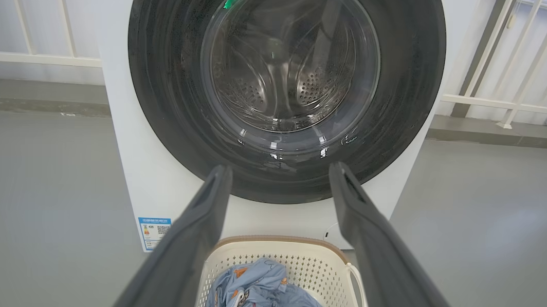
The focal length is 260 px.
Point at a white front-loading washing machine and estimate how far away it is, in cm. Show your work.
Pixel: (278, 49)
Edge pixels: (109, 99), (437, 99)
Span in the image = 437 - 109 = 328 px
Physical span ~ 50.8 cm
Depth = focal length * physical span / span in the image = 260 * 50.8 / 328 = 40.3 cm
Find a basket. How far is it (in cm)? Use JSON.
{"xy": [319, 267], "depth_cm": 50.9}
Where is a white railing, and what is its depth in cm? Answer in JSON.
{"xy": [40, 59], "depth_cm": 101.3}
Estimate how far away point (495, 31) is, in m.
1.128
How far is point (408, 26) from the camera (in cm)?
36.4
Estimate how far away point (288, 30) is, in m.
0.403
